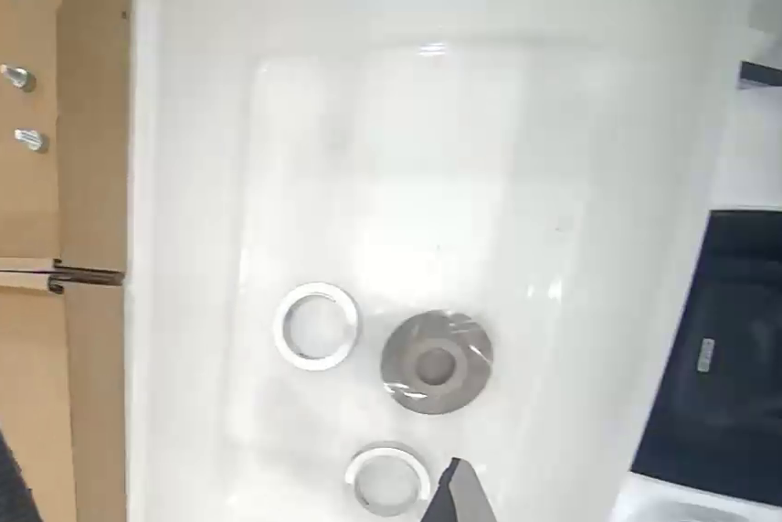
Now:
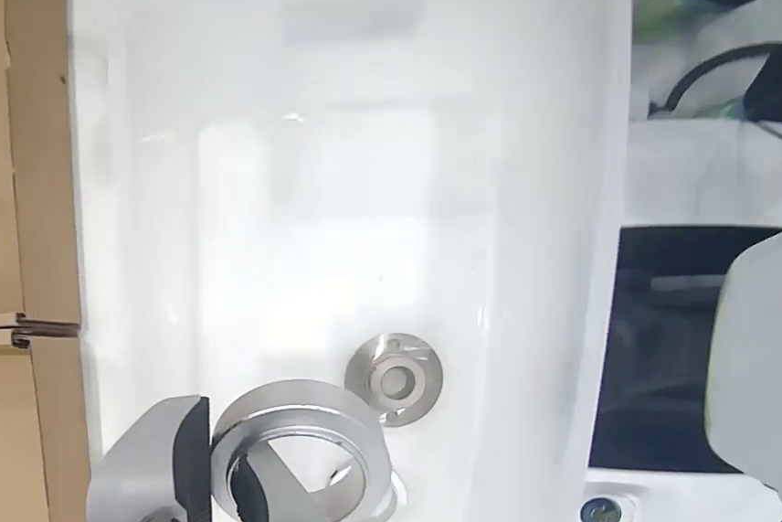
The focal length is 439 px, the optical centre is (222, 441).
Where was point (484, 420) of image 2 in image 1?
[534, 419]
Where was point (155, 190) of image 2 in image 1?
[206, 134]
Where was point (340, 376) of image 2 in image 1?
[378, 351]
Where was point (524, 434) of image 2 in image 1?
[580, 441]
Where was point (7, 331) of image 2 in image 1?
[44, 276]
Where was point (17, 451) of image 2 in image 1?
[62, 389]
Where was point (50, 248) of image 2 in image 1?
[95, 193]
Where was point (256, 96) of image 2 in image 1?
[321, 30]
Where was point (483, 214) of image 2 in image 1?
[570, 179]
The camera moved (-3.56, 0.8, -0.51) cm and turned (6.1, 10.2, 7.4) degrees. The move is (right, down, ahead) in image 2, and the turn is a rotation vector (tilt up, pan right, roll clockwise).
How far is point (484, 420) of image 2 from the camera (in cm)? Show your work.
Match in image 1: (534, 419)
Lens distortion: too large to triangulate
Depth by eye: about 26.1 cm
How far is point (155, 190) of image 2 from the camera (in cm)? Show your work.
Match in image 1: (206, 134)
Lens distortion: small
Corrected for the turn = (206, 134) rotated by (-6.1, -10.2, -7.4) degrees = (95, 201)
Parallax in x = 95 - 155 = -60 px
Pixels from centre = 95 - 222 = -127 px
Depth = (focal length * move right - pixels from centre * move ahead) / parallax = (439 * (-3.56) - (-127) * (-0.51)) / (-60) = (-1562.84 - 64.77) / (-60) = -1627.61 / (-60) = 27.1 cm
